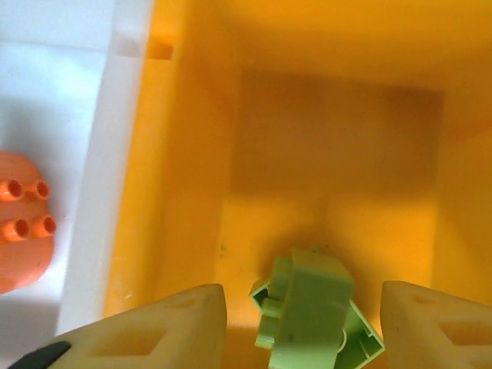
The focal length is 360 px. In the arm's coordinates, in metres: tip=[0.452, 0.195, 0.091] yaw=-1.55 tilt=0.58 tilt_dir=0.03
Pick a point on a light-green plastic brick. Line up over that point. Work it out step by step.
Light-green plastic brick: at (315, 325)
Going straight down, the gripper lands at: (303, 289)
Error right in the image ≈ 0.003 m
Error up in the image ≈ -0.010 m
Image right, in the arm's axes = (cos(yaw), sin(yaw)) = (cos(-1.55), sin(-1.55)) = (0.021, -1.000)
Image up, in the arm's axes = (-sin(yaw), cos(yaw)) = (1.000, 0.021)
Move = error right * image right + error up * image up = 0.003 * (0.021, -1.000) + (-0.010) * (1.000, 0.021) = (-0.010, -0.003) m
Goal = tip + move = (0.452, 0.195) + (-0.010, -0.003) = (0.442, 0.192) m
Distance to move = sqrt((-0.010)^2 + (-0.003)^2) = 0.010 m
Already lined up (within 0.02 m)? 0.010 < 0.02, so yes
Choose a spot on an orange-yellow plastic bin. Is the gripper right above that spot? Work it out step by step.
Orange-yellow plastic bin: at (324, 23)
Going straight down, the gripper lands at: (303, 289)
Error right in the image ≈ 0.008 m
Error up in the image ≈ 0.083 m
Image right, in the arm's axes = (cos(yaw), sin(yaw)) = (cos(-1.55), sin(-1.55)) = (0.021, -1.000)
Image up, in the arm's axes = (-sin(yaw), cos(yaw)) = (1.000, 0.021)
Move = error right * image right + error up * image up = 0.008 * (0.021, -1.000) + 0.083 * (1.000, 0.021) = (0.083, -0.006) m
Goal = tip + move = (0.452, 0.195) + (0.083, -0.006) = (0.535, 0.189) m
Distance to move = sqrt(0.083^2 + (-0.006)^2) = 0.083 m
Lined up (within 0.02 m)? 0.083 >= 0.02, so no
